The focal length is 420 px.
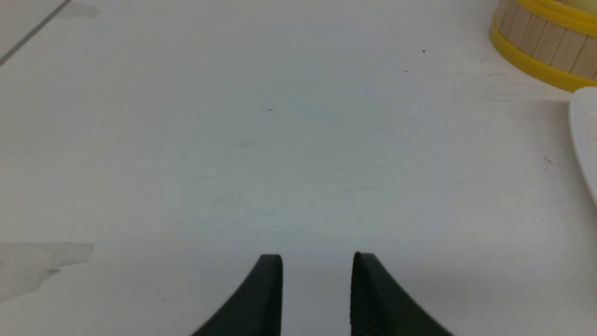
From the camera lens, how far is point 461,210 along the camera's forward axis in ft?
0.934

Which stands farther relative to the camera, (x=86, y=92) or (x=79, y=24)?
(x=79, y=24)

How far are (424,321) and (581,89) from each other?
35.9 cm

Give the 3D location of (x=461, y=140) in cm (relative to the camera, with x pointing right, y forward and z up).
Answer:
(12.8, 33.8, 2.6)

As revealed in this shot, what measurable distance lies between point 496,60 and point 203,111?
0.978 feet

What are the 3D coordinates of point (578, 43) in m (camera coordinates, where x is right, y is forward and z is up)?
(0.244, 0.371, 0.114)

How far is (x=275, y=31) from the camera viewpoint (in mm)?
468

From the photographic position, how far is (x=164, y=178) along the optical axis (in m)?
0.301

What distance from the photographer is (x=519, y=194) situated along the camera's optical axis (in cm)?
29.6

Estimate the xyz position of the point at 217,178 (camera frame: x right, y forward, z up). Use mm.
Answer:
(-61, 303, -3)

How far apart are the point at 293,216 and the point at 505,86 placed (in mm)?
255

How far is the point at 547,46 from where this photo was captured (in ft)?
1.282

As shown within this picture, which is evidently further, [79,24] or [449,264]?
[79,24]

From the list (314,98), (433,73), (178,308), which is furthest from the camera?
(433,73)

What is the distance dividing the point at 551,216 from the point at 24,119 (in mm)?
406

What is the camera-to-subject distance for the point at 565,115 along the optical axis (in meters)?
0.365

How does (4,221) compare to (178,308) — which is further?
(4,221)

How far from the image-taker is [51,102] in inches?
14.39

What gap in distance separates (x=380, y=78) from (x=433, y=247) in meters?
0.195

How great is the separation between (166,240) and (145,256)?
0.016m

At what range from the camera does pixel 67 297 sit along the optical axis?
234 mm

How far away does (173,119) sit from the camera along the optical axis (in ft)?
1.154

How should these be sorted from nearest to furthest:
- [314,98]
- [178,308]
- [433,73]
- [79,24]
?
1. [178,308]
2. [314,98]
3. [433,73]
4. [79,24]
